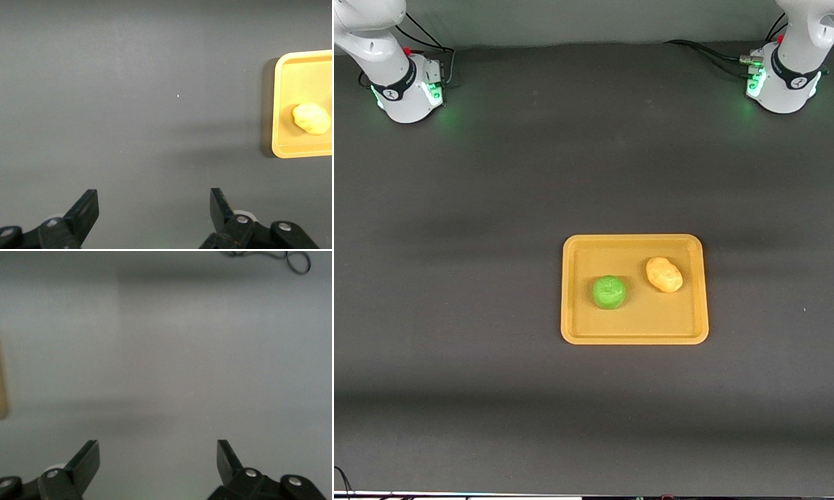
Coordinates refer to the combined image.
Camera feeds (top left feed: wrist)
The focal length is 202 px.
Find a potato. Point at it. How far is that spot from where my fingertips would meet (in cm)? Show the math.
Where the fingertips would meet: at (154, 202), depth: about 16.4 cm
Potato: at (311, 117), depth: about 47.2 cm
Ahead = object depth - fingertip depth = 47.2 - 16.4 = 30.8 cm
Right of the fingertips: about 35.1 cm
Down from the fingertips: about -8.4 cm
Total distance = sqrt(ahead^2 + right^2 + down^2) = sqrt(30.8^2 + 35.1^2 + (-8.4)^2) = 47.4 cm
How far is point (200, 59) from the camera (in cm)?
49.9
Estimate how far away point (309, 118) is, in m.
0.47
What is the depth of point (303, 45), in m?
0.49
